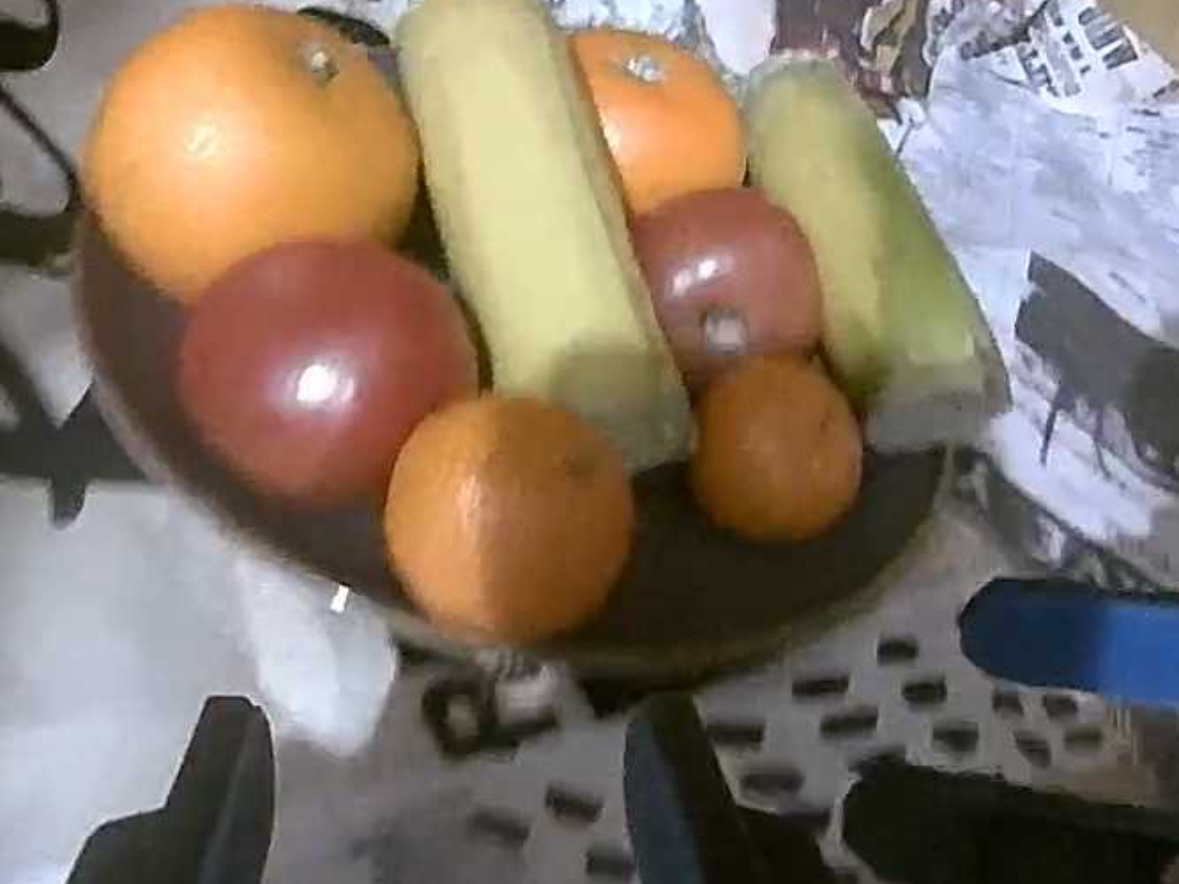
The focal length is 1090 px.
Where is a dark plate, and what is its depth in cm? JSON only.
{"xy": [702, 596], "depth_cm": 18.5}
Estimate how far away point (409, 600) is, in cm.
16.7
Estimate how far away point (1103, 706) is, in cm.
19.8
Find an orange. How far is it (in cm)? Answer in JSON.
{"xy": [241, 135], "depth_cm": 18.5}
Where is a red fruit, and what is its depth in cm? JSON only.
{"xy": [320, 350], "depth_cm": 16.6}
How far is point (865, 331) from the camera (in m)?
0.206
